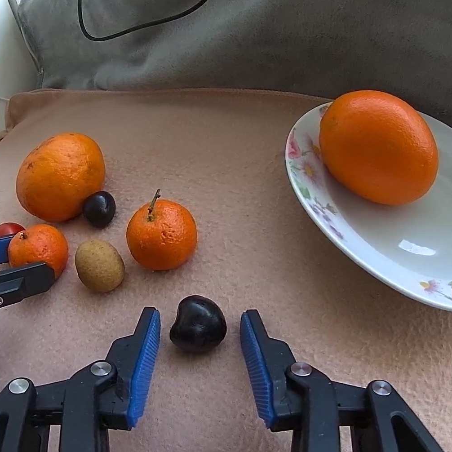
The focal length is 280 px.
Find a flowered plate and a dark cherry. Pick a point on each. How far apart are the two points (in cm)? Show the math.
Flowered plate: pixel (420, 273), depth ≈ 10.3 cm
Dark cherry: pixel (198, 329), depth ≈ 11.0 cm
Gap in the image plane ≈ 11.2 cm
Depth gap = 11.0 - 10.3 = 0.7 cm
Distance = √(gap in the image plane² + depth gap²) = √(11.2² + 0.7²) = 11.2 cm
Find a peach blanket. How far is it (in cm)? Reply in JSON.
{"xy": [203, 442], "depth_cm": 9.4}
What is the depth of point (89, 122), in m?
0.27
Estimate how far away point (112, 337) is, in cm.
13.1
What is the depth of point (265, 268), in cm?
13.9
